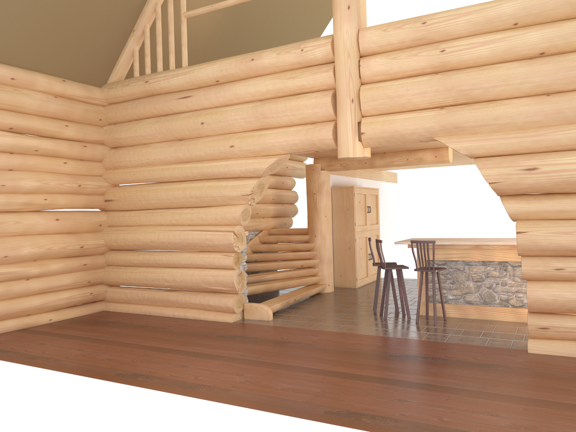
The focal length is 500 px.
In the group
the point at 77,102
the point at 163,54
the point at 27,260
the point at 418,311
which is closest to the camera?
the point at 418,311

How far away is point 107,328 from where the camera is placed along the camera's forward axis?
822 cm

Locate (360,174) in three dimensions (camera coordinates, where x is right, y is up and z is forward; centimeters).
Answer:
(200, 116, 1379)

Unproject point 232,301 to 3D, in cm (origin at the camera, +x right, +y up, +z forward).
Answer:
(-93, -144, 841)

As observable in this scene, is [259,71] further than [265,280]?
No

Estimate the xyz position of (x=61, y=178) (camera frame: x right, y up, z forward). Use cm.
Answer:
(-409, 69, 901)

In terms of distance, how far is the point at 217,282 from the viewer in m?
8.48

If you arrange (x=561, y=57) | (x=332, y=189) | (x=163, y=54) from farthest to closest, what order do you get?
(x=332, y=189), (x=163, y=54), (x=561, y=57)

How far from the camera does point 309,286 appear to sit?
1088 cm

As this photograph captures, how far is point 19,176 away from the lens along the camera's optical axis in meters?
8.33

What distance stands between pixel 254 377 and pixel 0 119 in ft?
19.4

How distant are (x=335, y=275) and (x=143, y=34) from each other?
6745 millimetres

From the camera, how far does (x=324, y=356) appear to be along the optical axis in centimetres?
622

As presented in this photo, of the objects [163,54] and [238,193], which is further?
[163,54]

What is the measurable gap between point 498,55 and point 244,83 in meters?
3.90

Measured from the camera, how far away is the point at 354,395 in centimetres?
489

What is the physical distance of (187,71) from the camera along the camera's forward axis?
8.84 metres

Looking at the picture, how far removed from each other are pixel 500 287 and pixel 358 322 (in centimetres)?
234

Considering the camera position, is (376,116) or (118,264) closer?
(376,116)

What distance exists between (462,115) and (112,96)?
6.65 metres

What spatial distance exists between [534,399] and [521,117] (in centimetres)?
340

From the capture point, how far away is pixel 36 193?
8698 mm

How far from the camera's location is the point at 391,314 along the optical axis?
8.63 metres
